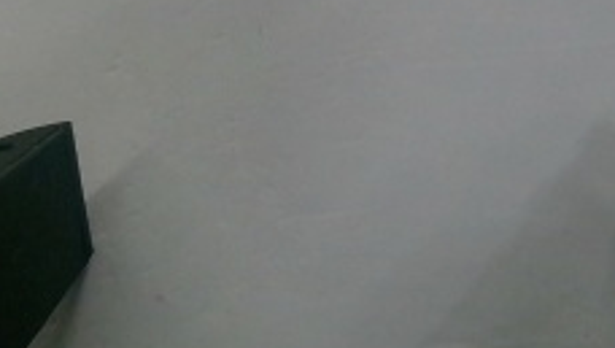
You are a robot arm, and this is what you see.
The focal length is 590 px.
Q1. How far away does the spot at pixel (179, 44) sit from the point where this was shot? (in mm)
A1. about 114 mm

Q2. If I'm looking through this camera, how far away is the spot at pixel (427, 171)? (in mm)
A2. about 103 mm

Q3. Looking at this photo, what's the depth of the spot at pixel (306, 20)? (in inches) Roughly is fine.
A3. about 5 in

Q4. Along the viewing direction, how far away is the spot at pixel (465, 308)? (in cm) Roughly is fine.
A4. about 9 cm

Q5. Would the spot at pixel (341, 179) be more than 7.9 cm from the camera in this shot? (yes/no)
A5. yes

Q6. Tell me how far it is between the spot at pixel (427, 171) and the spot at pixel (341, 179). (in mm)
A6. about 15 mm

